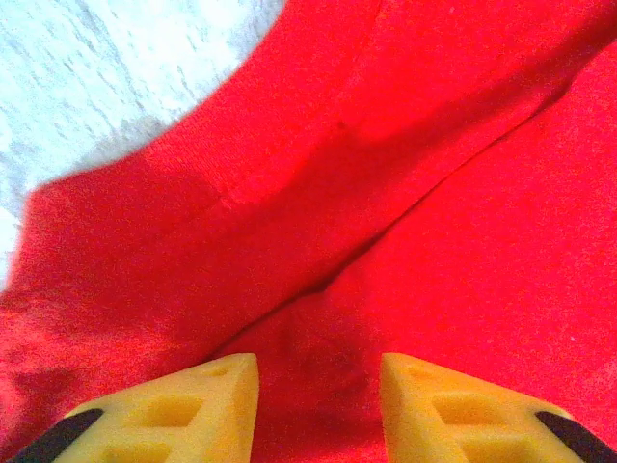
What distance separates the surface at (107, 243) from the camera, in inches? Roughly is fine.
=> 3
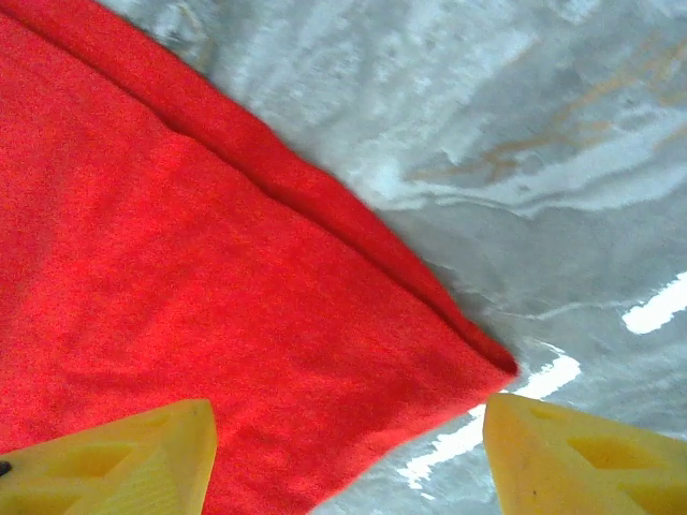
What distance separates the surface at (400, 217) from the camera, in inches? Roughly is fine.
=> 5
